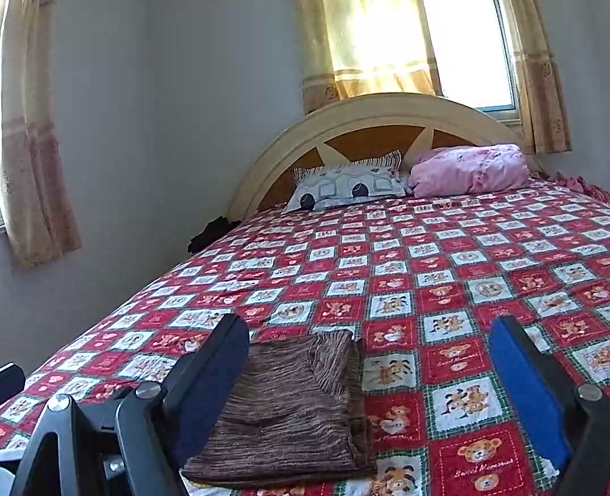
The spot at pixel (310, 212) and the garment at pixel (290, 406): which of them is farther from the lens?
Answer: The spot at pixel (310, 212)
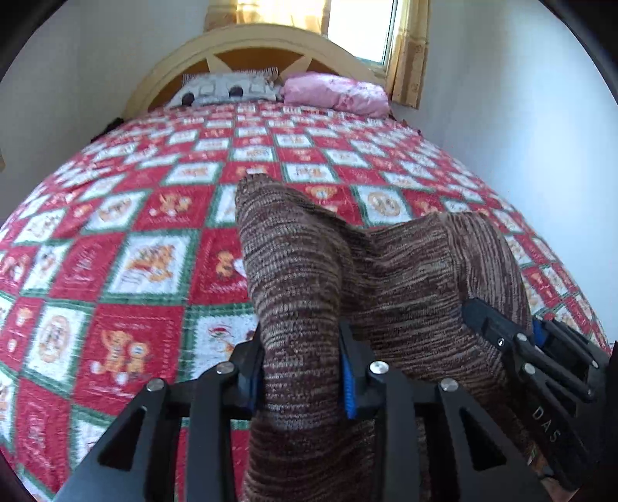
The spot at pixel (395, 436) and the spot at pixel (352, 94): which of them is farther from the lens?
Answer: The spot at pixel (352, 94)
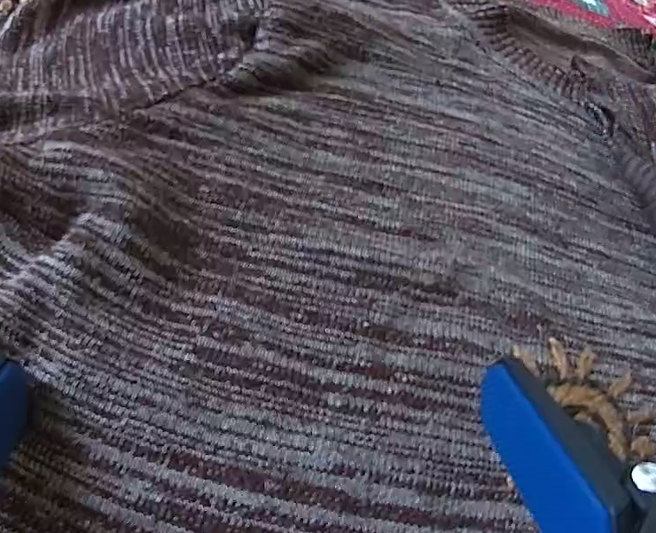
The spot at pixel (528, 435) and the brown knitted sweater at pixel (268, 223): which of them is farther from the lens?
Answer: The brown knitted sweater at pixel (268, 223)
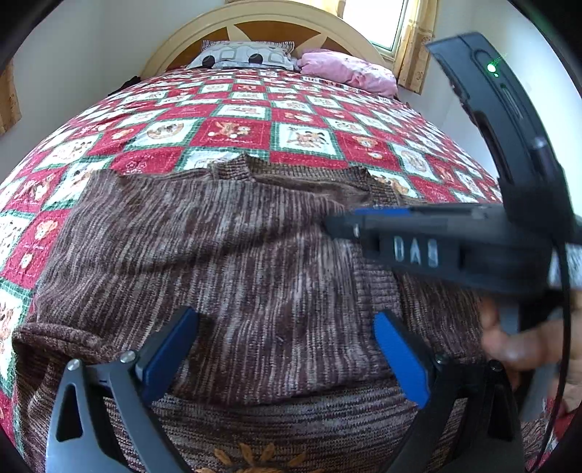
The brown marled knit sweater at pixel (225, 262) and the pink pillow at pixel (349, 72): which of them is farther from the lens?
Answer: The pink pillow
